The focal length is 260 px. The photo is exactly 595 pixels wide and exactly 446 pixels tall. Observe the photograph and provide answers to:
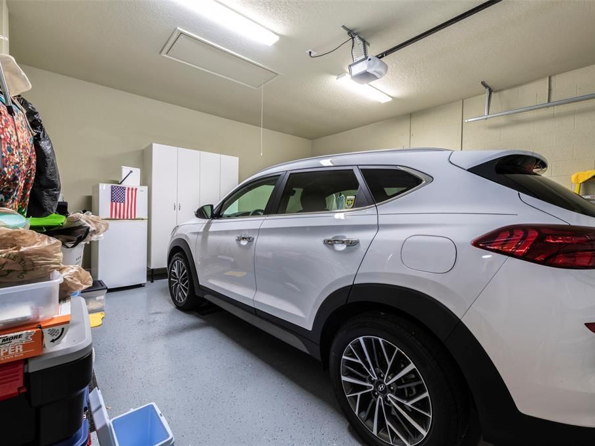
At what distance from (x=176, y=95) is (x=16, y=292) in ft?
15.2

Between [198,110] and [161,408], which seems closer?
[161,408]

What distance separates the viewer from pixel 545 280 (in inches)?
33.4

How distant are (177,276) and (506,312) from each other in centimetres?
285

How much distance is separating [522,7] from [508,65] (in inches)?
44.8

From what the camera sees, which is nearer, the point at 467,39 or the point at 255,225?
the point at 255,225

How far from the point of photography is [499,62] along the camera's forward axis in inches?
131

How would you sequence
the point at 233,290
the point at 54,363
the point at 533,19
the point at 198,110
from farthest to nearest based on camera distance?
the point at 198,110 → the point at 533,19 → the point at 233,290 → the point at 54,363

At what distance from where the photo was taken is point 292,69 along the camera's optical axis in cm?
354

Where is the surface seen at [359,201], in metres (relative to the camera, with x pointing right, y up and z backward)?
(0.33, 0.12, -1.41)

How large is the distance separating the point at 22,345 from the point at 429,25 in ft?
12.1

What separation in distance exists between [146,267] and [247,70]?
10.7 ft

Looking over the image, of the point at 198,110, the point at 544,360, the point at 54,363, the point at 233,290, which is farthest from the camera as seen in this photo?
the point at 198,110

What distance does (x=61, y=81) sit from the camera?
3.72 meters

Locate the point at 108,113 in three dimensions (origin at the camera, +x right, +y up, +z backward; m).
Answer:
(-3.00, 1.74, -4.11)

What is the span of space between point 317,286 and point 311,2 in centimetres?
258

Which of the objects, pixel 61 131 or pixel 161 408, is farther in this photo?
pixel 61 131

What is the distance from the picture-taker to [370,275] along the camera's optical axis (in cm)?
122

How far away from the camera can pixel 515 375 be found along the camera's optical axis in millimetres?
886

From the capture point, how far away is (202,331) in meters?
2.37

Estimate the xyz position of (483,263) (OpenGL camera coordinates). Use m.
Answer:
(0.66, -0.14, -0.93)

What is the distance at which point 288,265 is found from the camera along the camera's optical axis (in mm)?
1606

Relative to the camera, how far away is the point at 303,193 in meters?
1.80
